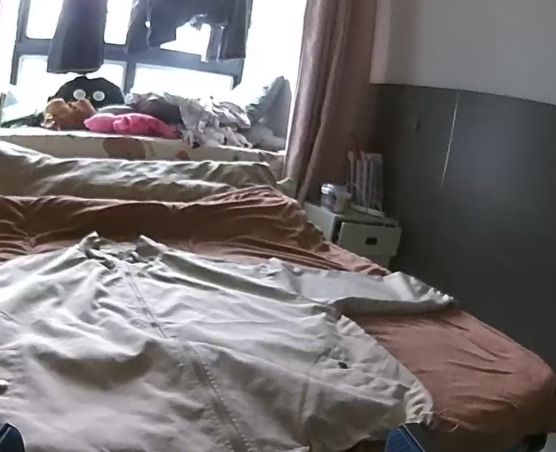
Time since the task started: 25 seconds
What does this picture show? It shows a bedroom with a light-coloured jacket laid out on a bed near a window.
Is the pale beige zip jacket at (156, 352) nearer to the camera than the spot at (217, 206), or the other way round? the pale beige zip jacket at (156, 352)
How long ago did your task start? My task started 25 seconds ago.
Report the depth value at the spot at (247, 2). 8.0 feet
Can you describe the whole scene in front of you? A pale jacket is spread out on a bed with a reddish-brown cover. Behind the bed is a bright window with dark clothes hanging in front of it and a pile of soft items on the sill. To the right are a pinkish-brown curtain, a small bedside cabinet with things on top, and a wall that is dark grey below and lighter above.
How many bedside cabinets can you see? I can see one bedside cabinet.
